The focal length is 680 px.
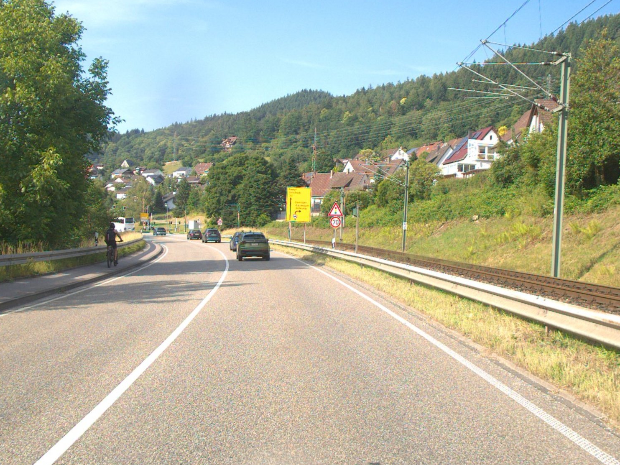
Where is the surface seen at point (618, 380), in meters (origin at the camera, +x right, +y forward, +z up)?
(2.75, 6.07, -1.26)

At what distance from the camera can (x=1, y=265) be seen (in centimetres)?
1929

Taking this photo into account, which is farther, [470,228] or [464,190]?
[464,190]

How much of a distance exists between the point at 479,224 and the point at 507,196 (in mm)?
2733

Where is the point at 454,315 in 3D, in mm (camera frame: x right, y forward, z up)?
(2275, 10660, -1242)

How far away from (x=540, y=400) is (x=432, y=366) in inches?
65.9

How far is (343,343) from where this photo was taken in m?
9.11

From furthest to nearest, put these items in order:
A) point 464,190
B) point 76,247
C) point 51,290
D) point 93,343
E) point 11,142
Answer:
point 464,190 > point 76,247 > point 11,142 > point 51,290 > point 93,343

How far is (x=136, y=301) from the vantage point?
14447mm

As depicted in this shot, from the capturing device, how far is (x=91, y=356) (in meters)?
8.00

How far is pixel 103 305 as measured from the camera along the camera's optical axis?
13.7 meters

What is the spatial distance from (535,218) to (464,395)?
35.5 metres

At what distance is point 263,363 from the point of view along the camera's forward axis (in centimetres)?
770

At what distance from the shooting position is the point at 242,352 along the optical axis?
8280mm

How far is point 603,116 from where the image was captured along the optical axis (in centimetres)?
3381

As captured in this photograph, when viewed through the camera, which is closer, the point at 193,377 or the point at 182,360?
the point at 193,377

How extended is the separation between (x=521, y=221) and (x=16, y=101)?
2790 centimetres

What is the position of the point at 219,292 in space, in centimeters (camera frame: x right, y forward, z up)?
(-219, 1637, -139)

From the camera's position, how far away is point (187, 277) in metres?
22.2

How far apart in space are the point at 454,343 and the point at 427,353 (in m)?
0.91

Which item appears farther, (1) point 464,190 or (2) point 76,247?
(1) point 464,190

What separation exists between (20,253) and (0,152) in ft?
15.7

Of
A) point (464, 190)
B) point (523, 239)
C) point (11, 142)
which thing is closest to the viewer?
point (11, 142)
